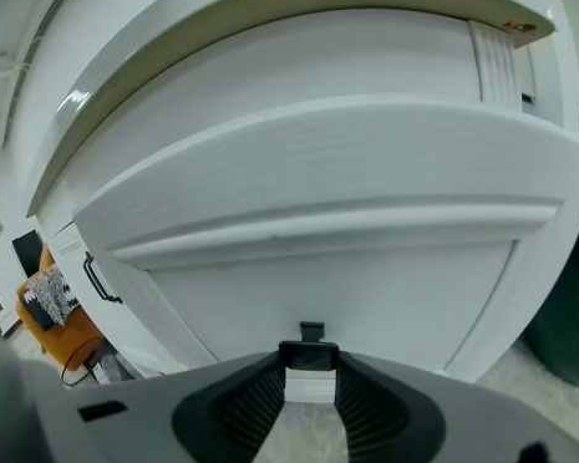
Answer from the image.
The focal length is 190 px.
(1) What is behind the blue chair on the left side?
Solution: The chair is orange, not blue; a white wall is behind it.
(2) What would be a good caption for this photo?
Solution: A gripper reaches toward the front of a white cabinet under a countertop.
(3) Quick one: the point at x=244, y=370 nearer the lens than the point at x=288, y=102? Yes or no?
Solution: yes
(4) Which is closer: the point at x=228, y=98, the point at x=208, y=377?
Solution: the point at x=208, y=377
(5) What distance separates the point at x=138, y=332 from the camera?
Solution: roughly 35.6 centimeters
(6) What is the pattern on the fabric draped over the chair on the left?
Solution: black and white pattern
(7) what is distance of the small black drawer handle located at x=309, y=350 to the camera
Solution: roughly 9.4 centimeters
